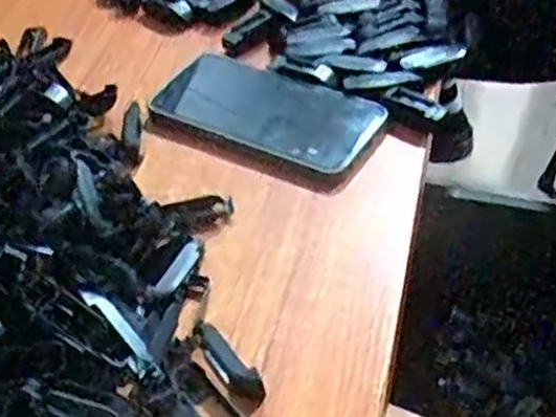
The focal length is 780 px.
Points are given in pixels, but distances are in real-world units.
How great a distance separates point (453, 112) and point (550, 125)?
183 millimetres

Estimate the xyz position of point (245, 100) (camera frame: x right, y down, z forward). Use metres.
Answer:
(-0.023, -0.078, 0.563)

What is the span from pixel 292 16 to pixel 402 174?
19.1 centimetres

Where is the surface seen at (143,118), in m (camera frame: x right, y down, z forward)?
(-0.098, -0.066, 0.570)

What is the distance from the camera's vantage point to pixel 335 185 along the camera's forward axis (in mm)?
499

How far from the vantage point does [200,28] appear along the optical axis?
639 mm

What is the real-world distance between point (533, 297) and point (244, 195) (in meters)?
0.492

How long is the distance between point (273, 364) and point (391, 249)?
0.330 ft

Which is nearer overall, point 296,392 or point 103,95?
point 296,392

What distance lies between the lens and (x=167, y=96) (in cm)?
56.9

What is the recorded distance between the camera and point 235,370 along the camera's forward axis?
0.395 m

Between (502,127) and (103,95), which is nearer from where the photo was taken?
(103,95)

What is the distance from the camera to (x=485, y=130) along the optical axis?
1.337 metres

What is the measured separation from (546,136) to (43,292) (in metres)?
1.150

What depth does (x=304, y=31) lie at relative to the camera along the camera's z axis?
0.602 metres

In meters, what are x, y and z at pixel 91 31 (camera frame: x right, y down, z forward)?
(-0.162, -0.153, 0.674)

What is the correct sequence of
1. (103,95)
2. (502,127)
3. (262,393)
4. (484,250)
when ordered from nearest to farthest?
1. (262,393)
2. (103,95)
3. (484,250)
4. (502,127)

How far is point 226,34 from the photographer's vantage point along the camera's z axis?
0.627 m

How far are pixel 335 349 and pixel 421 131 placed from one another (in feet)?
0.598

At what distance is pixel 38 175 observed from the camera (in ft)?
1.546

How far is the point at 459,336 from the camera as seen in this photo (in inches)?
35.24

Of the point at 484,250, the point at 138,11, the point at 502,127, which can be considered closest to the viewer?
the point at 138,11
